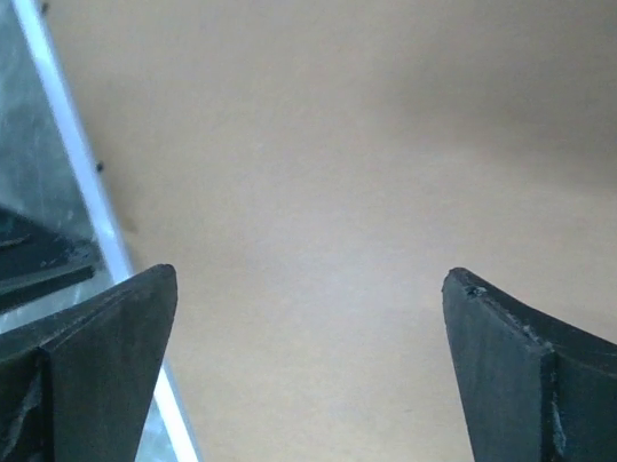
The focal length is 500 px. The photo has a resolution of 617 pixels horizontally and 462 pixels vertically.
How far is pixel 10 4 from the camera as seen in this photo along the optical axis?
1.115 feet

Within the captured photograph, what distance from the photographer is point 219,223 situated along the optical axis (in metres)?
0.310

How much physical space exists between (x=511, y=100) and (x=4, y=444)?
235 millimetres

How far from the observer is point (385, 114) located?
25.9 centimetres

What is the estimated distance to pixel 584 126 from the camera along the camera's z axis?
0.225m

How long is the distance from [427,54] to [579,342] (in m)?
0.193

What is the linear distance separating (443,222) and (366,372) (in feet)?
0.336

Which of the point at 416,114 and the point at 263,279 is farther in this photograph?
the point at 263,279

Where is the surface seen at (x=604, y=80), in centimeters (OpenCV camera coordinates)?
(13.5, -6.9, 21.8)

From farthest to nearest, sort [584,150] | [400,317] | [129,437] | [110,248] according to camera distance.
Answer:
1. [110,248]
2. [400,317]
3. [584,150]
4. [129,437]

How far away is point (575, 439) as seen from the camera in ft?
0.230

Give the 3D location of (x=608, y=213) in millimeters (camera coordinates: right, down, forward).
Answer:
(143, -8, 229)

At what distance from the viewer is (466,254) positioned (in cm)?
25.9

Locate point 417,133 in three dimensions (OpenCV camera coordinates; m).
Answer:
(0.057, -0.051, 0.255)

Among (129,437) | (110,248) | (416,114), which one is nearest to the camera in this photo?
(129,437)

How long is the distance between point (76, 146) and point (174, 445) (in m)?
0.224

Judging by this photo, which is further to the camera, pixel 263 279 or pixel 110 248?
pixel 110 248

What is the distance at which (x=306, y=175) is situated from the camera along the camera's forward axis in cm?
28.1

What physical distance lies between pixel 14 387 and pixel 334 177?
0.704 feet

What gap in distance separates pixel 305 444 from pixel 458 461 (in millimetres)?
97

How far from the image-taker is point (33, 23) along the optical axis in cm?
33.5

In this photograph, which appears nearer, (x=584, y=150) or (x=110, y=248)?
(x=584, y=150)

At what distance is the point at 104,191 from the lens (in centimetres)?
34.2
